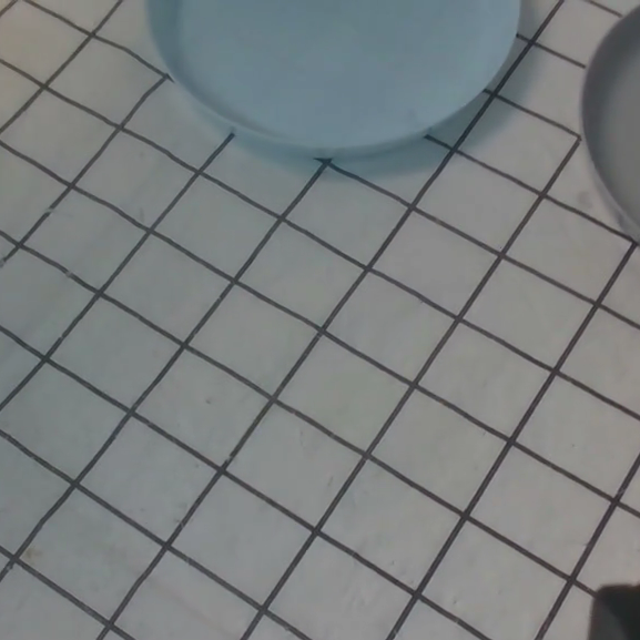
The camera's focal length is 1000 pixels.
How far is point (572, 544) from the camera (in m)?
0.415
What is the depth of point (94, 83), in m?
0.514
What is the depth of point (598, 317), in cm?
45.6
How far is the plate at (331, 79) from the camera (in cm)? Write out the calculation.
Real size ≈ 15.8 cm
Edge pixels: (172, 78), (493, 78)
Size in the image = 493 - 172 = 321 px
Distance = focal length × real size / size in the image = 1000 × 15.8 / 321 = 49.2 cm
